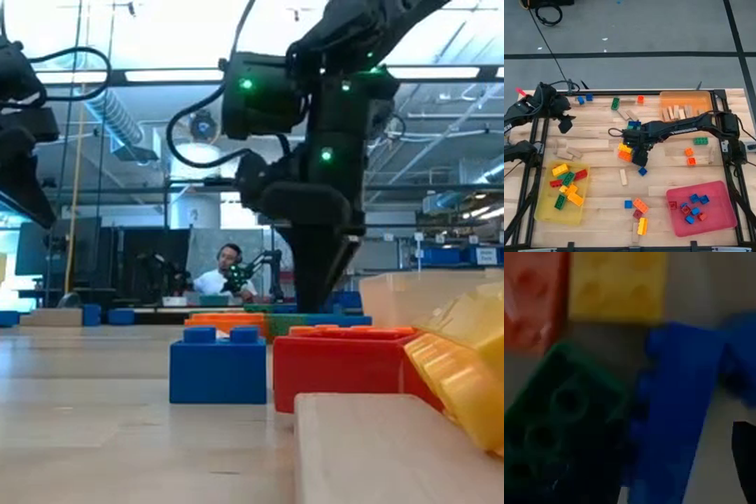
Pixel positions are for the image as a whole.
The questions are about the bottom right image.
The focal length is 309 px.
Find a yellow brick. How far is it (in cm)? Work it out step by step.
Position in the image: (617, 259)
Edges: (571, 261), (666, 265)
Apparent span = √((666 - 571)² + (265 - 261)²) = 95 px
Real span ≈ 3.3 cm
Distance from the camera = focal length · real span / apparent span = 309 · 3.3 / 95 = 10.7 cm
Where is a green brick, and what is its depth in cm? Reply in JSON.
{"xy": [551, 428], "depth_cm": 11.1}
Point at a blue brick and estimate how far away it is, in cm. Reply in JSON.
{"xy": [674, 420], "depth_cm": 10.3}
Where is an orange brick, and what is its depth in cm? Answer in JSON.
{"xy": [513, 277], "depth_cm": 10.3}
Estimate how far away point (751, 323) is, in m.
0.100
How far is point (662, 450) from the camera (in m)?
0.105
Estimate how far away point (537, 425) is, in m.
0.110
